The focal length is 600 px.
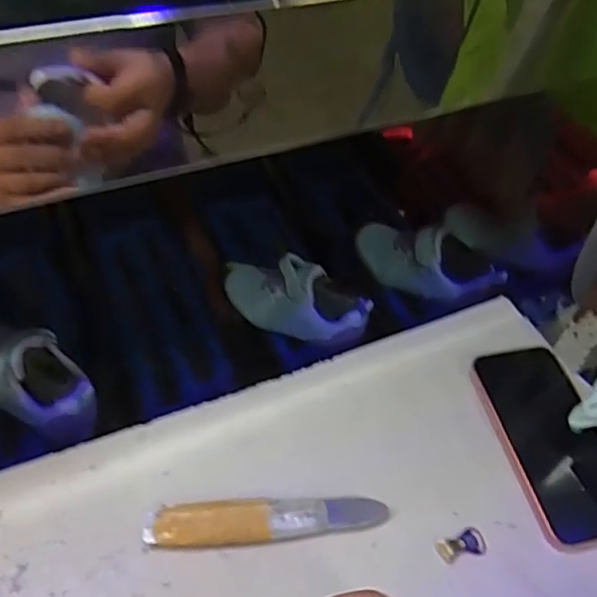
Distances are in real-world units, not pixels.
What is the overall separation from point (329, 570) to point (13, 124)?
42.5 cm

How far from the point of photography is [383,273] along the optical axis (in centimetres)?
66.8

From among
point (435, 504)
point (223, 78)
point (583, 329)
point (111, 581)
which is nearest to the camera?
point (111, 581)

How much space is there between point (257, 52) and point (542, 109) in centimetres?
35.1

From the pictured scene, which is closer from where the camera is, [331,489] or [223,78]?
[331,489]

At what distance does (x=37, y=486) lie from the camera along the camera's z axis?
1.432 feet

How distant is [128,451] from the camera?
45.7 centimetres

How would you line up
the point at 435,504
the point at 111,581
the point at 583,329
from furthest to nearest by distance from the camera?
the point at 583,329, the point at 435,504, the point at 111,581

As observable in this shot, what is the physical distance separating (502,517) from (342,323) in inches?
8.78

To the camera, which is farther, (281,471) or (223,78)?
(223,78)

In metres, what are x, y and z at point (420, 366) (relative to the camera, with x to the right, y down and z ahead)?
(0.107, 0.059, 0.522)

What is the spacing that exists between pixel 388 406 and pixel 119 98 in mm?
352

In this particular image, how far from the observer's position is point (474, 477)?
456 millimetres

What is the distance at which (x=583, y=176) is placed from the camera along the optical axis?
2.560 ft

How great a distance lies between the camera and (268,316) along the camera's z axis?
0.605m

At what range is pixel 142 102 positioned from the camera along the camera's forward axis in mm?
541

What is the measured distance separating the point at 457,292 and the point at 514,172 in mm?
176

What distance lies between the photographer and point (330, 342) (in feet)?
1.983

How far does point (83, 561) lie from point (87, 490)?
0.049 metres

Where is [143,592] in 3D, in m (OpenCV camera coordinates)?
(-0.103, 0.195, 0.396)

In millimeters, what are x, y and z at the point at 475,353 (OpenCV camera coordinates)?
(156, 48, 526)

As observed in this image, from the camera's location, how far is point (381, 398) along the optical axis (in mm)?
494

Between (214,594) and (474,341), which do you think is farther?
(474,341)
